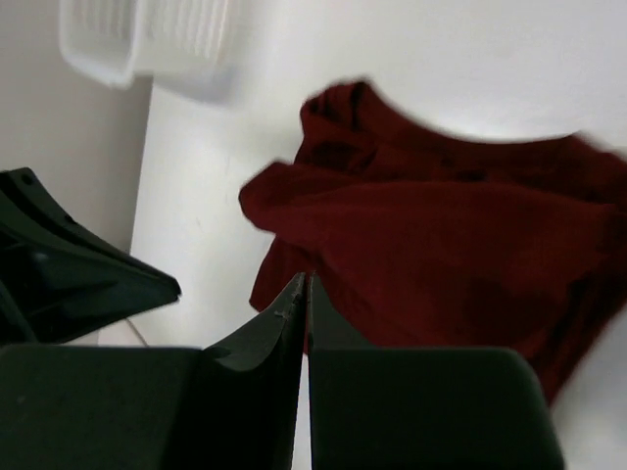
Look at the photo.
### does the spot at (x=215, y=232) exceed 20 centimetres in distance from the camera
Yes

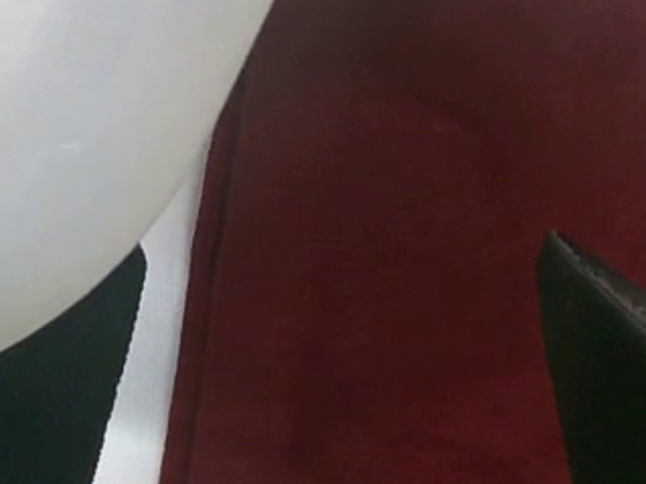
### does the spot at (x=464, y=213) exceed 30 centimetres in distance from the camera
No

